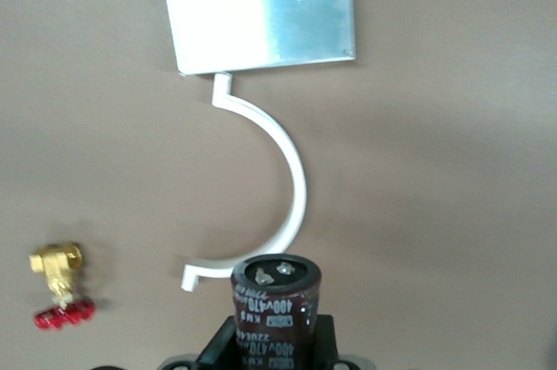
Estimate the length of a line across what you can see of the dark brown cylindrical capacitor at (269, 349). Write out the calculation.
Actual size ≈ 2.3 cm
Opposite edges: (239, 349), (311, 349)
Size in pixels = 311 − 239 = 72 px
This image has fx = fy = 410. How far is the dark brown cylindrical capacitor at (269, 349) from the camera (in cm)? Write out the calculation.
Distance = focal length × actual size / size in pixels = 410 × 2.3 / 72 = 13.1 cm
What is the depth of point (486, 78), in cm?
34.4
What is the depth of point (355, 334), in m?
0.42
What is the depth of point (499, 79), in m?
0.34
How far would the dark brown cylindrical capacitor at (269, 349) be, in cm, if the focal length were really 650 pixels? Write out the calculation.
Distance = focal length × actual size / size in pixels = 650 × 2.3 / 72 = 20.8 cm
